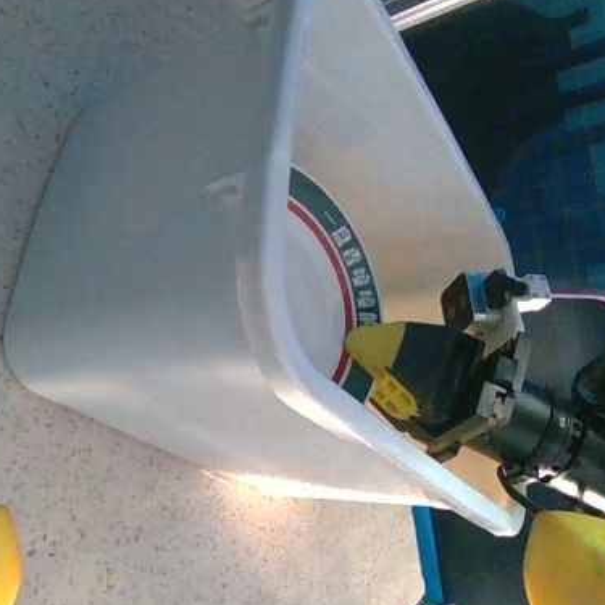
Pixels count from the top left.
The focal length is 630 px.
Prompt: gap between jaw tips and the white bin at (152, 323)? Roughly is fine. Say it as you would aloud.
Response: Fifteen centimetres.

